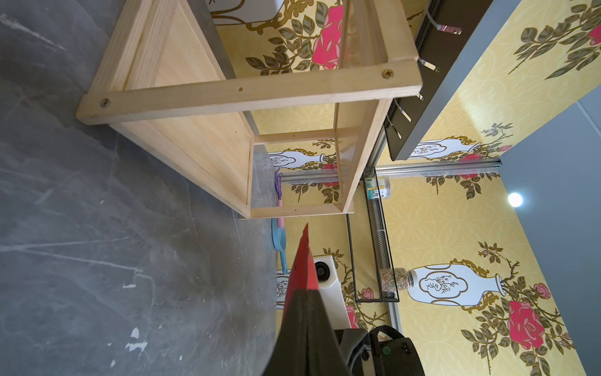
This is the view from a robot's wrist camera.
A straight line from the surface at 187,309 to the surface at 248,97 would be 24.6cm long.
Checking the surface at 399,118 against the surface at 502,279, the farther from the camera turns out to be the surface at 502,279.
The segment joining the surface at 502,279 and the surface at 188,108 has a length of 106.4cm.
